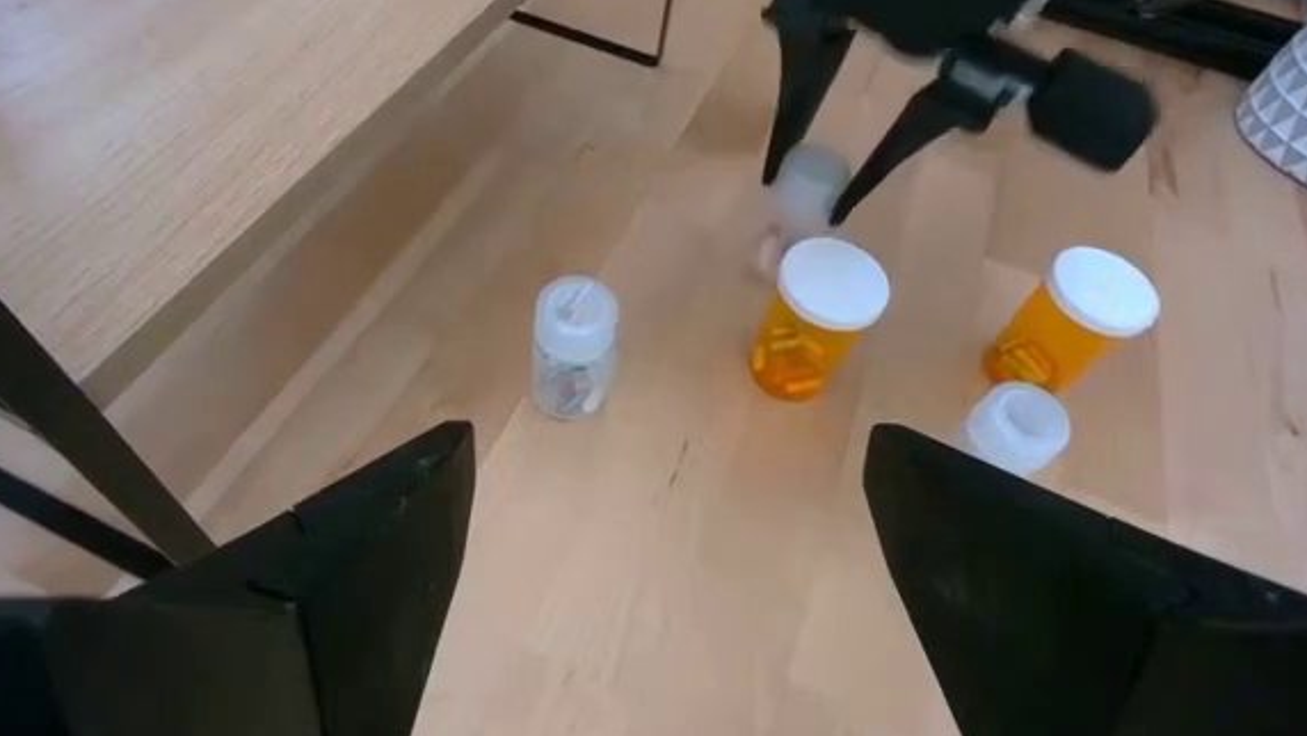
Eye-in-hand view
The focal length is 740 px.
I want to know how far the cap near (830, 275) is from the camera. Measure in mm.
309 millimeters
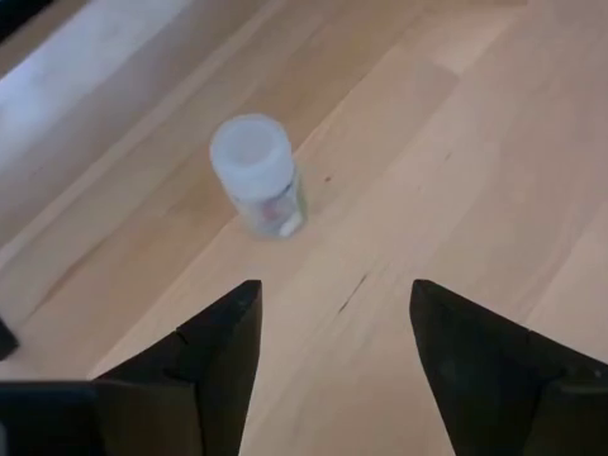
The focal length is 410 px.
I want to know how far the white bottle near (250, 147) is from the camera. Measure in mm.
166 millimeters
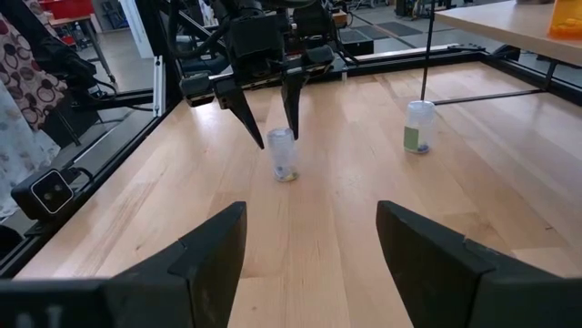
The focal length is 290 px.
I want to know how far the orange bottle near (560, 24) is from the camera. Measure in mm.
234 millimeters
